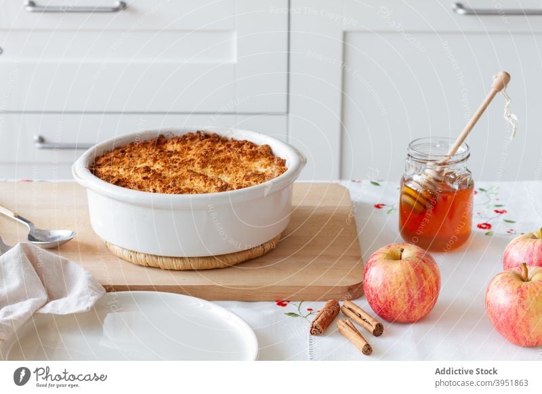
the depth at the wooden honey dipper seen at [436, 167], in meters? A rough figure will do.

1.10 m

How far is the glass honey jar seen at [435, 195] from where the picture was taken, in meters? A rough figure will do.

1.10 m

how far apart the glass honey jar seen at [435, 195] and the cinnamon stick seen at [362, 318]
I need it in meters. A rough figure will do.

0.18 m

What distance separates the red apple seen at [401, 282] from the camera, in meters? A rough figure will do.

0.97 m

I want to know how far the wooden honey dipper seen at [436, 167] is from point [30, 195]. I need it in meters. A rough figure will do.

0.49 m

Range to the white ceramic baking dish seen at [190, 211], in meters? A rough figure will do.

1.06 m

